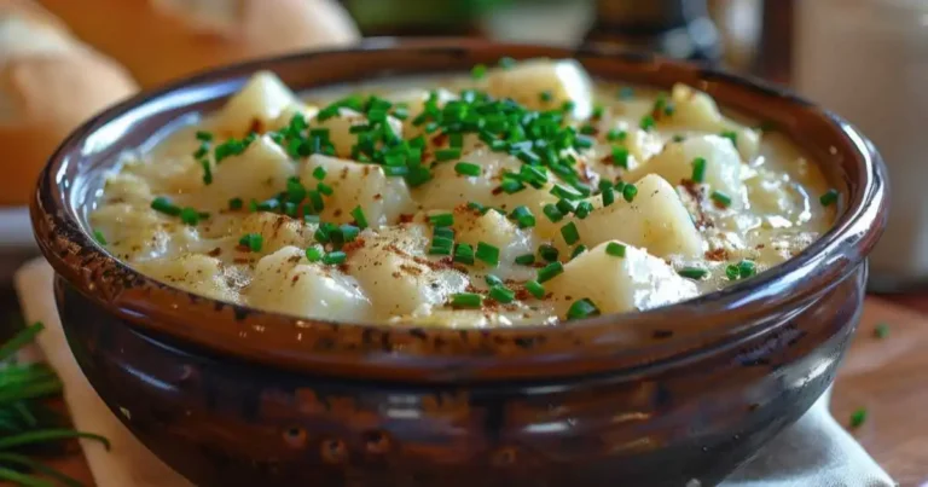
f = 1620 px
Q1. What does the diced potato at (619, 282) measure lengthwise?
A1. 29 mm

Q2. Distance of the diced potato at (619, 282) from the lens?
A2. 310 mm

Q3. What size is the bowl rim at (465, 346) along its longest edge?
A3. 147 mm

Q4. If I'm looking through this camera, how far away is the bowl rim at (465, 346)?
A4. 283 mm

